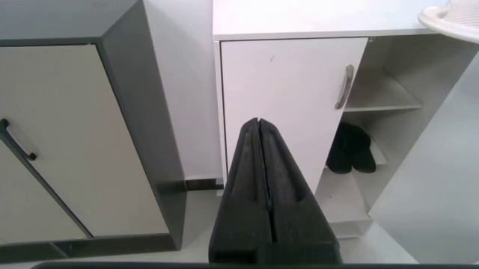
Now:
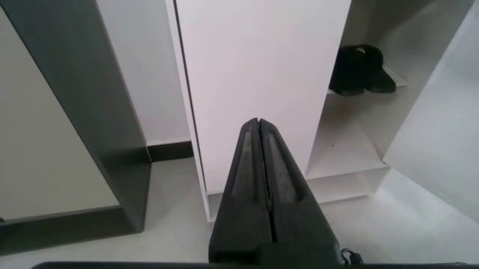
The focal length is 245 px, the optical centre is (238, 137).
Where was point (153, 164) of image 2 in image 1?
[188, 192]
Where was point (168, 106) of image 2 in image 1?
[204, 154]
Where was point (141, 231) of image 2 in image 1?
[179, 249]
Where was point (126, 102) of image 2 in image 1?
[174, 153]
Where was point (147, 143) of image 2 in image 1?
[185, 178]
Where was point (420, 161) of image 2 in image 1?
[394, 222]
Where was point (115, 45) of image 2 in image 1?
[171, 115]
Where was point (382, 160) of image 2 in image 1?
[368, 214]
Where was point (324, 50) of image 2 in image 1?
[318, 155]
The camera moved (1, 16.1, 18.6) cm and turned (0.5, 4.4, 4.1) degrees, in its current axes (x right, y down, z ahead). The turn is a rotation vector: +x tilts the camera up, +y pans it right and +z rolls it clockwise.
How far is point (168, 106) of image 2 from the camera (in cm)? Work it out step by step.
Same point in image 1: (204, 154)
Lens distortion: small
Without the rotation = (204, 154) rotated by (-0.5, -4.4, -4.1) degrees = (186, 159)
Shift in y = 159 − 106 = 53 px
Pixels from centre = 159 − 137 = 22 px
Depth = (focal length × move down − pixels from centre × move ahead) / shift = (245 × 16.1 − 22 × 18.6) / 53 = (3944.5 − 409.2) / 53 = 3535.3 / 53 = 66.7 cm
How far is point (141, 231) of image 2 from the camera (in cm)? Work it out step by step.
Same point in image 1: (179, 249)
Lens distortion: small
Without the rotation = (179, 249) rotated by (-0.5, -4.4, -4.1) degrees = (167, 259)
Shift in y = 259 − 231 = 28 px
Pixels from centre = 259 − 137 = 122 px
Depth = (focal length × move down − pixels from centre × move ahead) / shift = (245 × 16.1 − 122 × 18.6) / 28 = (3944.5 − 2269.2) / 28 = 1675.3 / 28 = 59.8 cm
